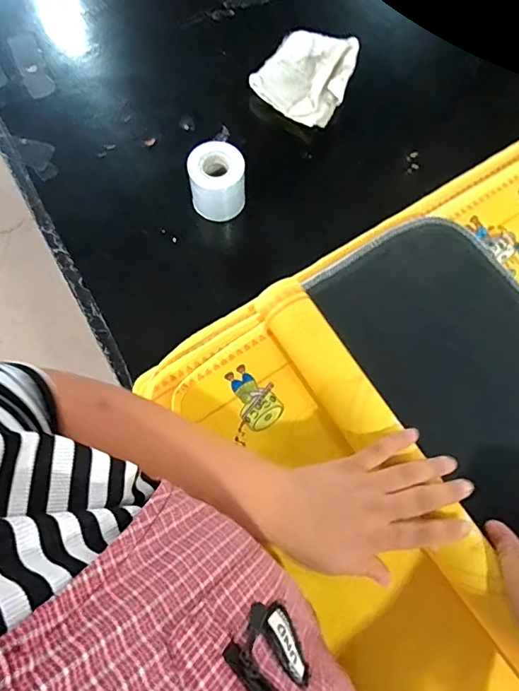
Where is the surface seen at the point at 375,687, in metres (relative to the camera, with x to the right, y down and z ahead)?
(0.105, 0.307, 0.417)

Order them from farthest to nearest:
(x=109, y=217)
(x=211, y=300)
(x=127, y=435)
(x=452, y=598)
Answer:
(x=109, y=217), (x=211, y=300), (x=452, y=598), (x=127, y=435)

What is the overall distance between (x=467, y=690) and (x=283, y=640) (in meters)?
0.29

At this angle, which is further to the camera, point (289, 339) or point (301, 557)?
point (289, 339)

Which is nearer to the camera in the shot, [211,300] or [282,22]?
[211,300]

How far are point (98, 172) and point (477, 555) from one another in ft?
2.01

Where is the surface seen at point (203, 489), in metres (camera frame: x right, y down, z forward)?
(-0.043, 0.110, 0.355)

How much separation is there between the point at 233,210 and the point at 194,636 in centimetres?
48.8

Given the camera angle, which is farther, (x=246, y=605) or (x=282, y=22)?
(x=282, y=22)

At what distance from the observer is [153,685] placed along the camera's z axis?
17.1cm

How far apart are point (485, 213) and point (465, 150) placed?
0.12 metres

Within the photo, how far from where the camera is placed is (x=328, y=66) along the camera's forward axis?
0.61m

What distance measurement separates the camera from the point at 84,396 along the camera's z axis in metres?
0.33

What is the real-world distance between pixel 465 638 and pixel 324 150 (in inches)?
22.86

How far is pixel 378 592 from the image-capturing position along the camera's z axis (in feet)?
1.42

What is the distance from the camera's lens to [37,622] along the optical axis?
158 mm

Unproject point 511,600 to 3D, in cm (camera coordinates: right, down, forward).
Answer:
(20.5, 20.8, 37.8)

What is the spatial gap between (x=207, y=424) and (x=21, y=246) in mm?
1415

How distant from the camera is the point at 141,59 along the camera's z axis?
2.226ft

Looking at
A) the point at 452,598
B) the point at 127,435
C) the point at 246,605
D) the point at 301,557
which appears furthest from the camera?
the point at 452,598

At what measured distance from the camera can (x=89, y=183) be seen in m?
0.61

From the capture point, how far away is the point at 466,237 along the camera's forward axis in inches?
21.50

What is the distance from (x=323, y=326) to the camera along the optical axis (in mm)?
457
